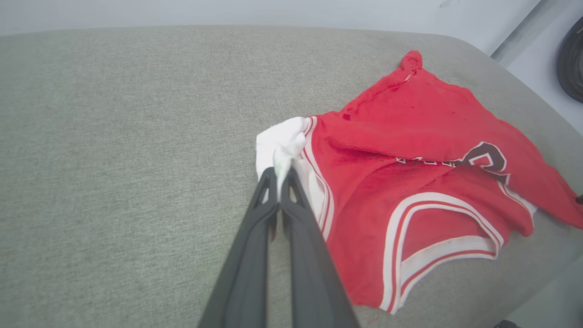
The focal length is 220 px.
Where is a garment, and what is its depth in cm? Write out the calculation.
Position in the image: (421, 167)
Opposite edges: (386, 76), (468, 257)
Span in pixels = √((468 - 386)² + (257 - 76)²) = 199 px
True span ≈ 24.0 cm
Depth = focal length × true span / span in pixels = 220 × 24.0 / 199 = 26.5 cm
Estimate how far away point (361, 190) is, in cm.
21.9
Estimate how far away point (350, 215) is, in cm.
20.2
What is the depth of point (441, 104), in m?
0.32
